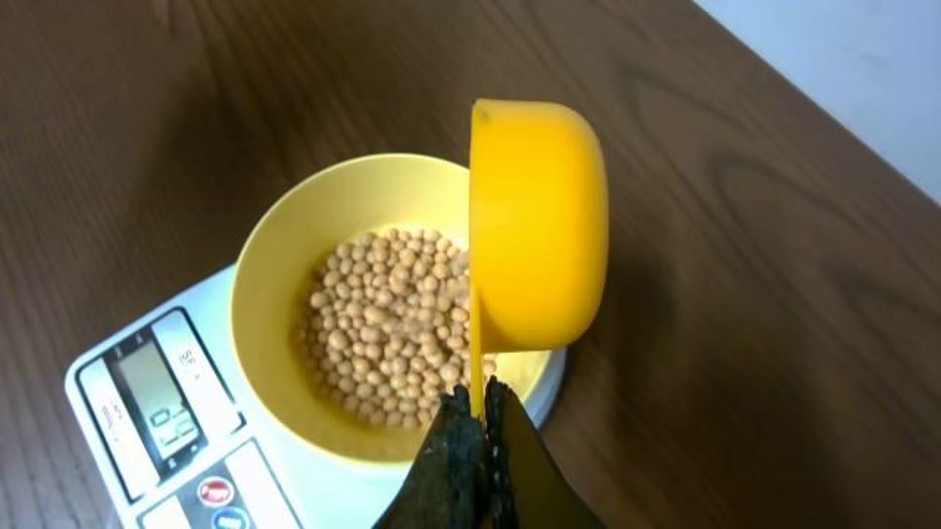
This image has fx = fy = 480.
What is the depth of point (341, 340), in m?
0.199
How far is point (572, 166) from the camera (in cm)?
10.0
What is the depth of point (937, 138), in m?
0.304
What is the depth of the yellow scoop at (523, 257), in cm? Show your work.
Actual size ~ 2.9 cm
Edge pixels: (471, 257), (606, 257)
Apparent size = 606 - 471 = 135 px
Distance from the camera = focal length * actual size / apparent size = 480 * 2.9 / 135 = 10.3 cm
